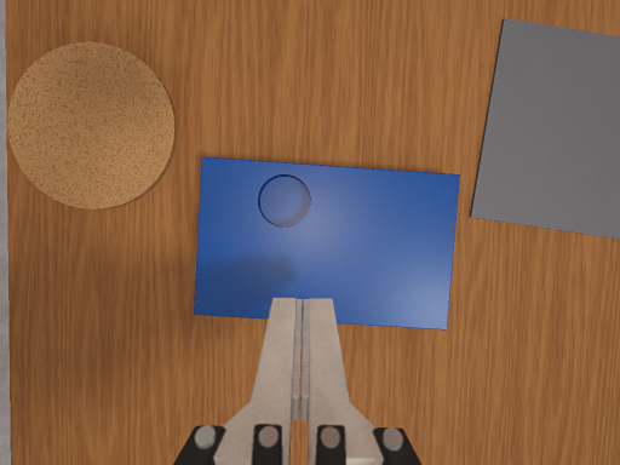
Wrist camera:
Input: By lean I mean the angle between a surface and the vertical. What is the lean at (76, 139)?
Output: 90°.
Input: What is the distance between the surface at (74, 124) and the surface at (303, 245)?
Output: 13.5 cm.
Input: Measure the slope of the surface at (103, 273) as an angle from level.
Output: 0°.
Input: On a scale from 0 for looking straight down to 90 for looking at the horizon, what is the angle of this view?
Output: 3°.
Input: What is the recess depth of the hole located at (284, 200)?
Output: 0.8 cm.
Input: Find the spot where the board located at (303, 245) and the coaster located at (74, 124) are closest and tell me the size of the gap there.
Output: 1.9 cm.
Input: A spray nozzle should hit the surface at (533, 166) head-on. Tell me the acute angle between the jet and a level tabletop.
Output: 90°.
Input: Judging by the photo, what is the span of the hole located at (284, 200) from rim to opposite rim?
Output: 2.7 cm.
